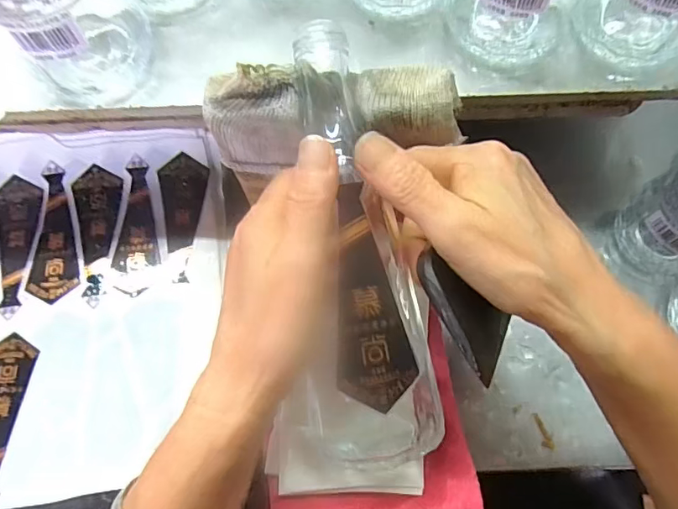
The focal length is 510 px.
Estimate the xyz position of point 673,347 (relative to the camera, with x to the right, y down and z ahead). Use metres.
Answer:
(0.132, 0.037, 0.195)

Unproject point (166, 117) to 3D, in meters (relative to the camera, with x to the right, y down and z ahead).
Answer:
(-0.100, -0.080, 0.300)

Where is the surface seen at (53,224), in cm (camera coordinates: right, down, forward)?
(-21.8, -2.3, 39.4)

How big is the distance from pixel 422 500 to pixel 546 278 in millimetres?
143

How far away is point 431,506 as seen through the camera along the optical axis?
0.262 m

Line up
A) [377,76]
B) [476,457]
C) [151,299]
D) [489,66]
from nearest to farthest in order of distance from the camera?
[377,76] < [489,66] < [476,457] < [151,299]

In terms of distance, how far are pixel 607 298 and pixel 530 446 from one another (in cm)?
17.1

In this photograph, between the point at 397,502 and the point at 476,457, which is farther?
the point at 476,457

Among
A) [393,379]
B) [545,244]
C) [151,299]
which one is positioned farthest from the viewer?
[151,299]

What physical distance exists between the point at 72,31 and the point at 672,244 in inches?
14.08

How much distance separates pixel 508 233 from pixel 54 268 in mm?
333

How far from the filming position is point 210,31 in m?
0.303

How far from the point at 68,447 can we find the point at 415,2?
1.147ft

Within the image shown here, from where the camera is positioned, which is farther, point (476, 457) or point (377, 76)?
point (476, 457)

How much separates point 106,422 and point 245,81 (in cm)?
24.5

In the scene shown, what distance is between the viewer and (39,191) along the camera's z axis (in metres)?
0.401

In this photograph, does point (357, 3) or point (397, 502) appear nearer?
point (397, 502)

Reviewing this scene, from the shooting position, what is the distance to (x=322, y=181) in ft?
0.711

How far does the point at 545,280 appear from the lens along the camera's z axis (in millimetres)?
196

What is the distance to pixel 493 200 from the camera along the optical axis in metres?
0.205

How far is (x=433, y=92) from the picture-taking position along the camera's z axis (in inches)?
9.56

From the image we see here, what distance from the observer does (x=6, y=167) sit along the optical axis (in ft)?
1.312

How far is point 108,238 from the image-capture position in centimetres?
38.7
